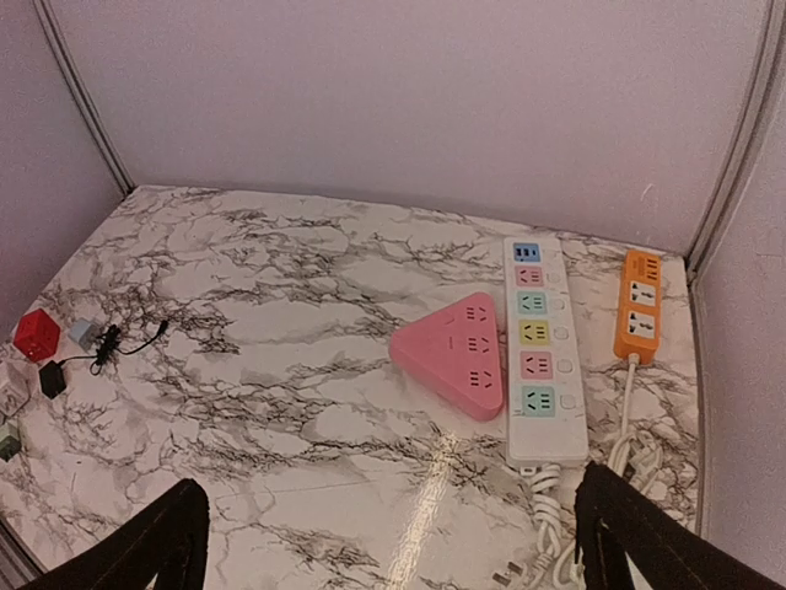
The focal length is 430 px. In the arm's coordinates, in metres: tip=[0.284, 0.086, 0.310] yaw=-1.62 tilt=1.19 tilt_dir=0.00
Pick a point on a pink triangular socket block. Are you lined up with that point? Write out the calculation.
Pink triangular socket block: at (448, 349)
Where the gripper would land if lowered straight down: (426, 578)
Error right in the picture ≈ 0.036 m
Error up in the picture ≈ 0.223 m
Picture right, in the arm's axes = (cos(yaw), sin(yaw)) = (cos(-1.62), sin(-1.62)) = (-0.049, -0.999)
Picture up, in the arm's axes = (-sin(yaw), cos(yaw)) = (0.999, -0.049)
Move = error right × picture right + error up × picture up = 0.036 × (-0.049, -0.999) + 0.223 × (0.999, -0.049) = (0.221, -0.047) m
Target = tip + move = (0.284, 0.086) + (0.221, -0.047) = (0.505, 0.039) m
Length of the move = √(0.221² + (-0.047)²) = 0.226 m
Lined up (within 0.02 m)? 0.226 ≥ 0.02, so no
